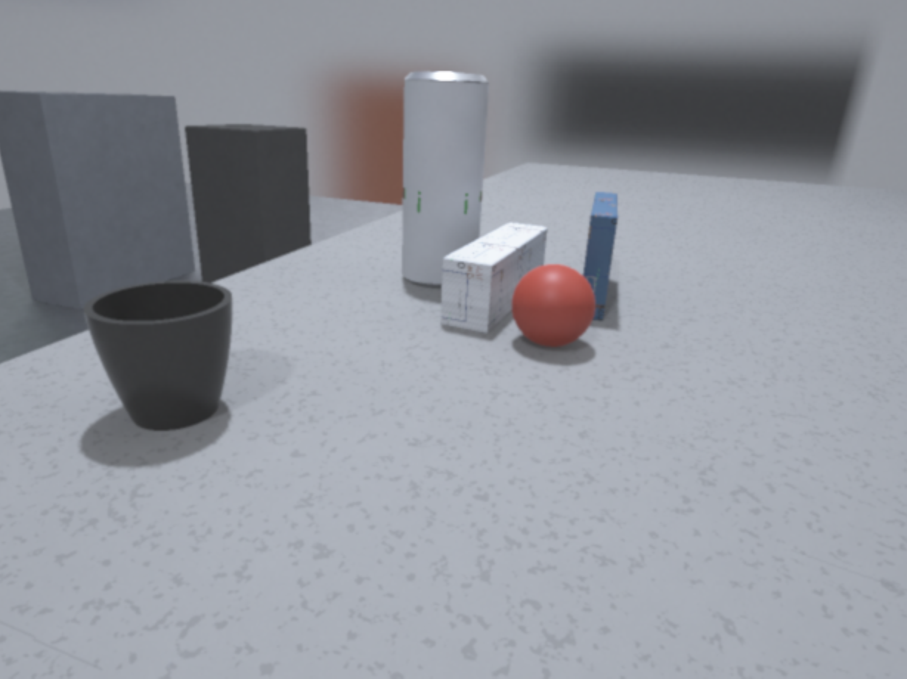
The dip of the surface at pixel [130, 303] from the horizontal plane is 85 deg.
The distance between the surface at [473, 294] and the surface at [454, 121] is 11.3 centimetres.
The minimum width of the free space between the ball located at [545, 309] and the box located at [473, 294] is 1.2 centimetres.
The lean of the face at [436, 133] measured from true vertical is 0 deg.
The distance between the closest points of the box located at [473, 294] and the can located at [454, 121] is 1.1 centimetres.
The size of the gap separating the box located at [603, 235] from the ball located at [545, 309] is 2.6 centimetres.
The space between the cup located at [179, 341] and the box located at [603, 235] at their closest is 19.9 centimetres.
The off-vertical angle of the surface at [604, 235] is 0 deg.
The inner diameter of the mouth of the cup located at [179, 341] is 4.4 centimetres.
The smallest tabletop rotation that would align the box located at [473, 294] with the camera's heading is 22 deg.
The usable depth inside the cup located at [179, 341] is 4.3 centimetres.
